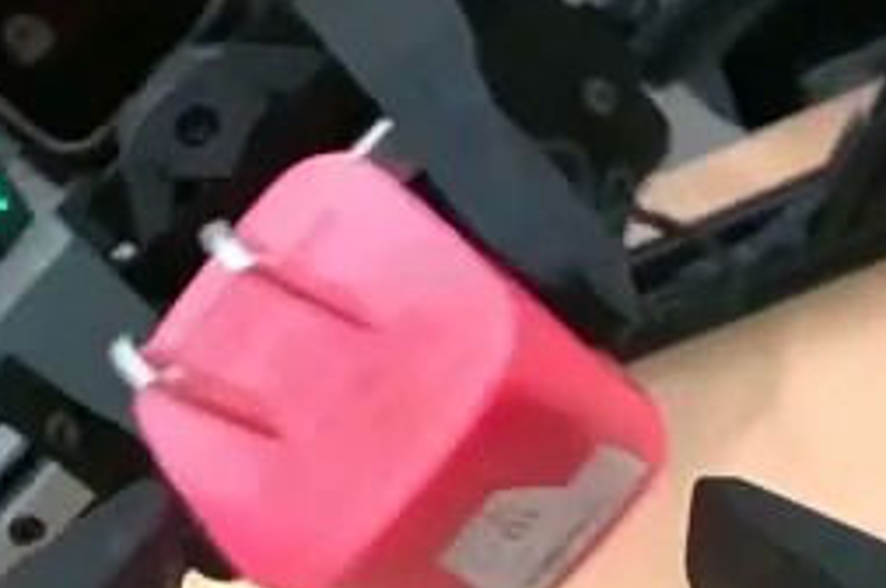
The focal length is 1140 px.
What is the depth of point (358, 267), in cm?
10.2
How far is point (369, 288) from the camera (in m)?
0.10
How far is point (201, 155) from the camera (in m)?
0.19
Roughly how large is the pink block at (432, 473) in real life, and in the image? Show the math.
Actual size ≈ 4.7 cm
Endpoints: (200, 271), (557, 582)
Apparent size = √((557 − 200)² + (582 − 271)²) = 473 px
